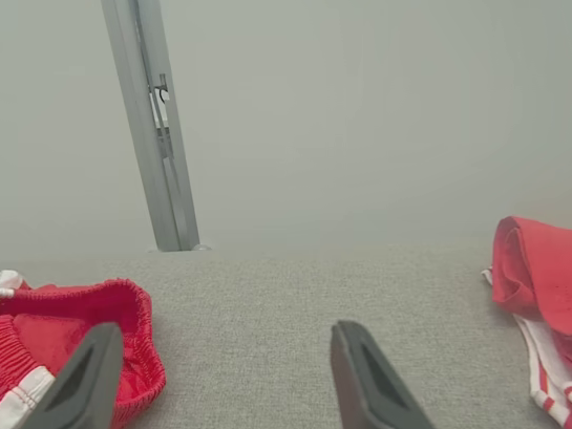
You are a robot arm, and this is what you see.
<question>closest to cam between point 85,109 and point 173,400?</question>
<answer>The nearer one is point 173,400.</answer>
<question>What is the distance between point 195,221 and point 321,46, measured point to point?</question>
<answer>They're about 30.6 centimeters apart.</answer>
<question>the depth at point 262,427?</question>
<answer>Roughly 24.2 centimeters from the viewpoint.</answer>
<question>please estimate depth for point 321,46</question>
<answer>Somewhere near 70.7 centimeters.</answer>
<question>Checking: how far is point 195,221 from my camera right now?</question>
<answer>I'd estimate 81.2 centimeters.</answer>
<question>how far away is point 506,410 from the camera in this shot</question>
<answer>Looks like 24.9 centimeters.</answer>
